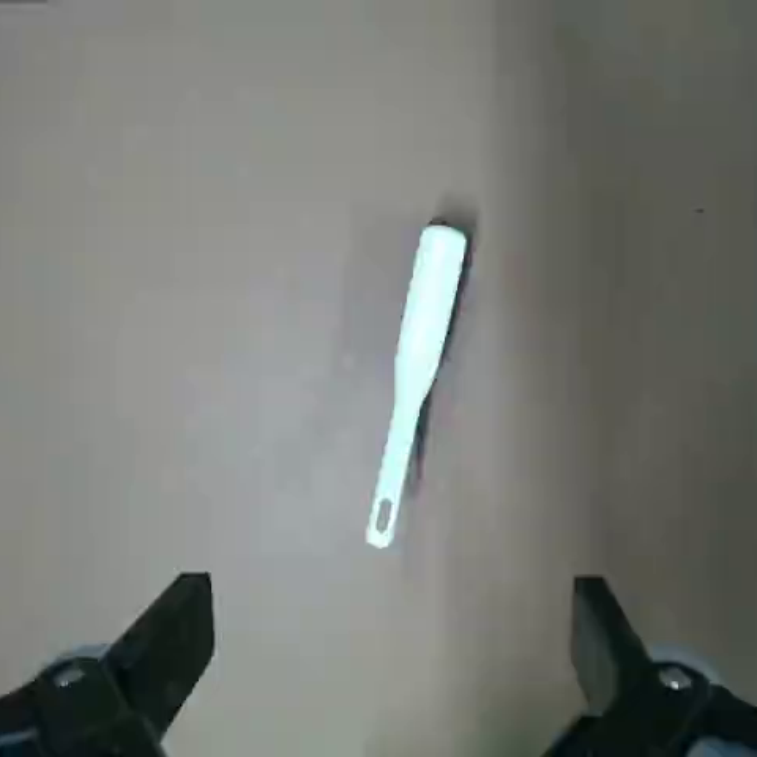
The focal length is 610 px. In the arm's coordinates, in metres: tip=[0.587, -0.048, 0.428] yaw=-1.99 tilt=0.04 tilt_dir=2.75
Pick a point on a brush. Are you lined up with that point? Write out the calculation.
Brush: at (415, 369)
Where the gripper would land: (426, 370)
Offset right in the image ≈ -0.009 m
Offset up in the image ≈ 0.000 m
Image right, in the arm's axes = (cos(yaw), sin(yaw)) = (cos(-1.99), sin(-1.99)) = (-0.407, -0.913)
Image up, in the arm's axes = (-sin(yaw), cos(yaw)) = (0.913, -0.407)
Move = offset right · image right + offset up · image up = -0.009 · (-0.407, -0.913) + 0.000 · (0.913, -0.407) = (0.004, 0.008) m
Goal = tip + move = (0.587, -0.048) + (0.004, 0.008) = (0.591, -0.040) m
Distance to move = √(0.004² + 0.008²) = 0.009 m
Lined up (within 0.02 m)? 0.009 < 0.02, so yes
